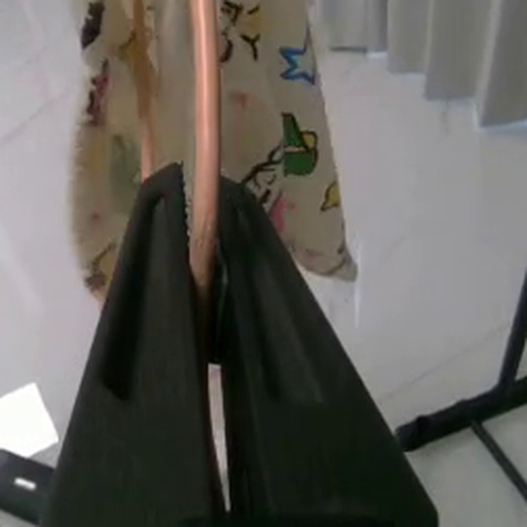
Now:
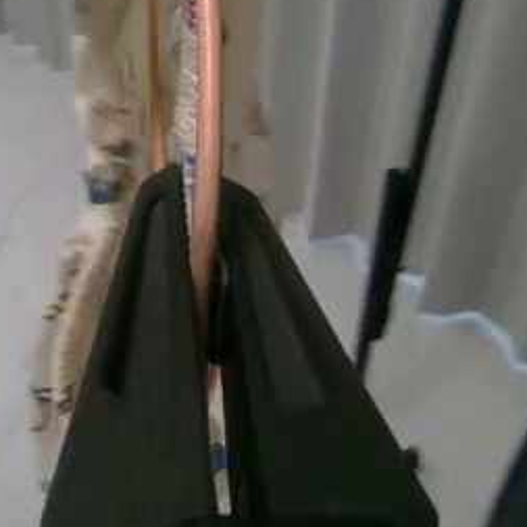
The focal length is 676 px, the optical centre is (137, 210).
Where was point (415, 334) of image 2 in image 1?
out of view
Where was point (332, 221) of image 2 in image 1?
[509, 105]
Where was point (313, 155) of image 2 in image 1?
[490, 31]
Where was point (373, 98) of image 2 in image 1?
out of view
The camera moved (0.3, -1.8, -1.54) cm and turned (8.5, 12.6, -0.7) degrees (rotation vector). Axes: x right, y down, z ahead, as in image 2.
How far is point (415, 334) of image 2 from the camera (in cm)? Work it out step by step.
Same point in image 1: out of view, so can't triangulate
Depth by eye ≈ 156.6 cm
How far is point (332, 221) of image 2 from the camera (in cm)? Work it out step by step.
Same point in image 1: (509, 105)
Lens distortion: small
With the camera's turn undone = (509, 105) rotated by (-8.5, -12.6, 0.7) degrees = (331, 214)
Parallax in y = 214 - 221 = -7 px, too small to triangulate
Depth by eye ≈ 179.5 cm
